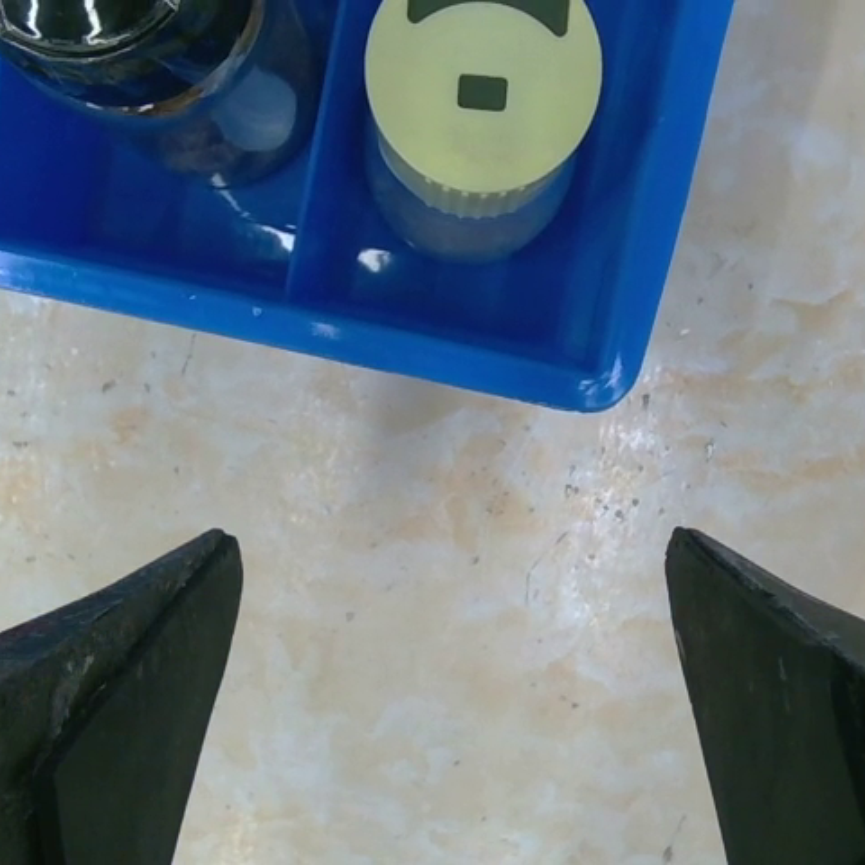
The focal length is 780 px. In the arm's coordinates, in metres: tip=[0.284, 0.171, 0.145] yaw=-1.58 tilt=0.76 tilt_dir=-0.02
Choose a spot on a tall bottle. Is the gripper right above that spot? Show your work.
Tall bottle: at (190, 71)
Going straight down, the gripper lands at: (456, 454)
Offset right in the image ~ -0.055 m
Offset up in the image ~ 0.094 m
Image right, in the arm's axes = (cos(yaw), sin(yaw)) = (cos(-1.58), sin(-1.58)) = (-0.009, -1.000)
Image up, in the arm's axes = (-sin(yaw), cos(yaw)) = (1.000, -0.009)
Move = offset right * image right + offset up * image up = -0.055 * (-0.009, -1.000) + 0.094 * (1.000, -0.009) = (0.094, 0.054) m
New position = tip + move = (0.284, 0.171) + (0.094, 0.054) = (0.378, 0.225) m
Length of the move = sqrt(0.094**2 + 0.054**2) = 0.108 m
Lined up (within 0.02 m)? 0.108 >= 0.02, so no
